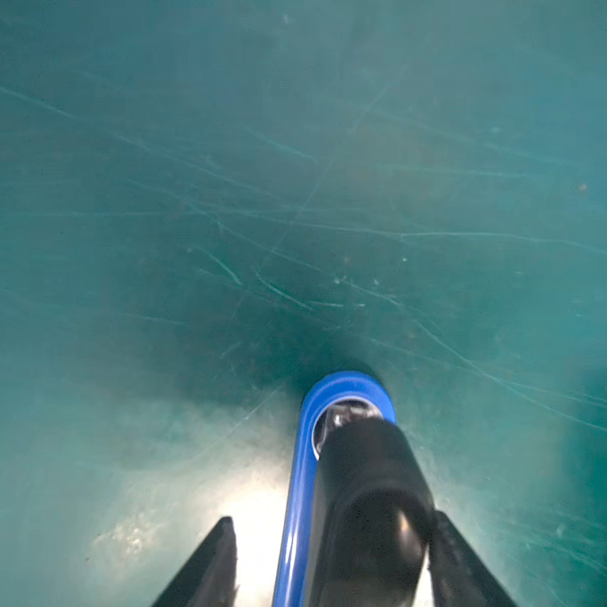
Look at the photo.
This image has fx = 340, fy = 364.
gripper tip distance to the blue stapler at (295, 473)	3.8 cm
